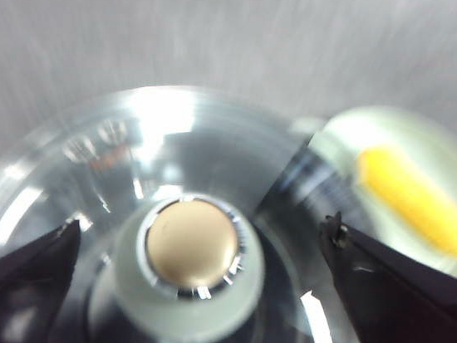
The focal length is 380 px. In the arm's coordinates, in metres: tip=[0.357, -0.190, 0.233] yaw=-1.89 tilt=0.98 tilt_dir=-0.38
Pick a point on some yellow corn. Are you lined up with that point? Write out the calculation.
Yellow corn: at (387, 172)
Where the gripper would land, going straight down: (197, 252)
Gap right in the picture: about 0.196 m
Gap up in the picture: about 0.143 m
Picture right, in the arm's axes = (cos(yaw), sin(yaw)) = (cos(-1.89), sin(-1.89)) = (-0.314, -0.949)
Picture up, in the arm's axes = (-sin(yaw), cos(yaw)) = (0.949, -0.314)
Move = gap right * picture right + gap up * picture up = 0.196 * (-0.314, -0.949) + 0.143 * (0.949, -0.314) = (0.074, -0.231) m
Target = tip + move = (0.357, -0.190) + (0.074, -0.231) = (0.431, -0.421) m
Distance to move = sqrt(0.074^2 + (-0.231)^2) = 0.243 m
Lined up (within 0.02 m)? 0.243 >= 0.02, so no
